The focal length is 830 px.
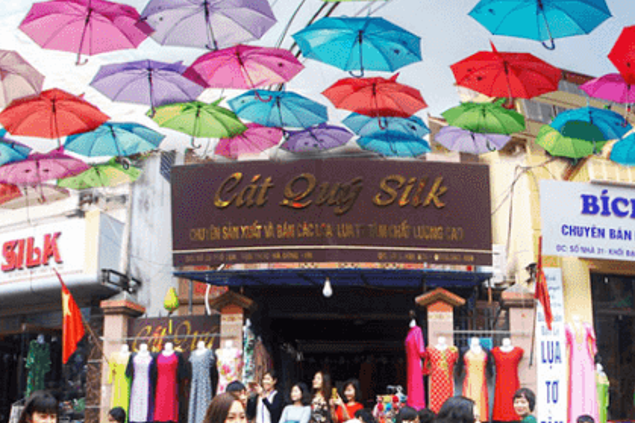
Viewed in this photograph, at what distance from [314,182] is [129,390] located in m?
4.18

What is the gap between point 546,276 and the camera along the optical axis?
42.4ft

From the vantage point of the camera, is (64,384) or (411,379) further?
(64,384)

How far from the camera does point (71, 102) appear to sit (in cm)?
907

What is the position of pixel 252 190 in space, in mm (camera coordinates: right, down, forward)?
(-931, -293, 12177)

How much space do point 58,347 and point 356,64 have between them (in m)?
9.87

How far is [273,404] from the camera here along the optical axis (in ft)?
36.4

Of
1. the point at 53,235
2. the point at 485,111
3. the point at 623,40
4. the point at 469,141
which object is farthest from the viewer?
the point at 53,235

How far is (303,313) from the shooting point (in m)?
13.7

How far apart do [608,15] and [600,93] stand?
4.32ft

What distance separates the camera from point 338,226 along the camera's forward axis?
11.9 metres

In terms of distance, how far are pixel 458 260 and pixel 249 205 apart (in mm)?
3114

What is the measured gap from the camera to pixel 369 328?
51.1 feet

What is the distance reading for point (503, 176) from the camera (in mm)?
13553

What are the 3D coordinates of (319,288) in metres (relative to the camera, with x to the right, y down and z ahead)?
(0.03, 1.27, 13.54)

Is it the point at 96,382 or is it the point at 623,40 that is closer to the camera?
the point at 623,40

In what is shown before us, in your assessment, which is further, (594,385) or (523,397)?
(594,385)

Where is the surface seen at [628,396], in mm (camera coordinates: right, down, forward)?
(5610, 3330, 14457)

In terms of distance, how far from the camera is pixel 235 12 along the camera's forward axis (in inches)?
307

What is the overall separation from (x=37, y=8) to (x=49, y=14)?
11 cm

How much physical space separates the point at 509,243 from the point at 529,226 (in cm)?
47

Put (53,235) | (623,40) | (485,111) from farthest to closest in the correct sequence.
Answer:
1. (53,235)
2. (485,111)
3. (623,40)

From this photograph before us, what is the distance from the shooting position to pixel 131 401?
12.3 m
